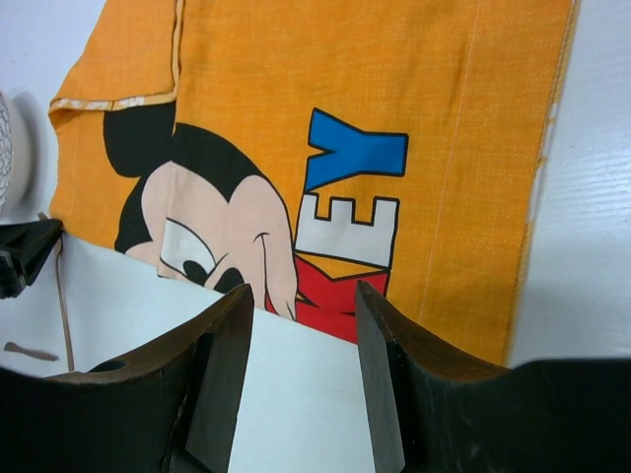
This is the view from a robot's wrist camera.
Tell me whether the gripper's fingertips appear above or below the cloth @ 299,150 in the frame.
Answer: below
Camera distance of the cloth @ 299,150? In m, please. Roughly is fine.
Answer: 0.27
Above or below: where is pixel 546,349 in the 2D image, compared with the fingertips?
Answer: below
